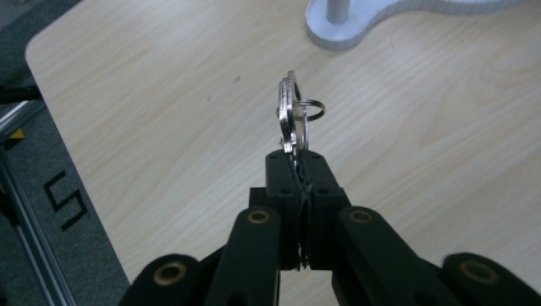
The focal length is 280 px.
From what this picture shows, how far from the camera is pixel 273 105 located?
10.45 inches

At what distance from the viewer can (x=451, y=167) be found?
0.230 meters

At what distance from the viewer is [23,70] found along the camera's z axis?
1.149m

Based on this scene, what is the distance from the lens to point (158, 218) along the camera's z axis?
260 millimetres

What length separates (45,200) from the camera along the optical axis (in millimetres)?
1004

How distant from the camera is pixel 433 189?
0.749ft

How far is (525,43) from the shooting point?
9.48 inches

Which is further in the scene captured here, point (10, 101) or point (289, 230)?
point (10, 101)

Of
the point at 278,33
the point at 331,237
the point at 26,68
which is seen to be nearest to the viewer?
the point at 331,237

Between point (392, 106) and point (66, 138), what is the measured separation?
33.2 centimetres

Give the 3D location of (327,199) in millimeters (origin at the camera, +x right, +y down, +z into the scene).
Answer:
(16, 13, 79)

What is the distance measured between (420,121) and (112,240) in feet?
0.994

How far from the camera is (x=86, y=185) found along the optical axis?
0.918ft

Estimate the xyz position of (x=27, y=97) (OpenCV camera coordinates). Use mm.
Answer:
(-935, -215, 1056)

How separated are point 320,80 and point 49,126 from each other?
1209mm

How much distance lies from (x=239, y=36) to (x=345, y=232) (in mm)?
266

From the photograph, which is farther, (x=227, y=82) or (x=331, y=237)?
(x=227, y=82)

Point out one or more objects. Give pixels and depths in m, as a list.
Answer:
- keys (292, 115): 0.117 m
- bench (158, 96): 0.288 m
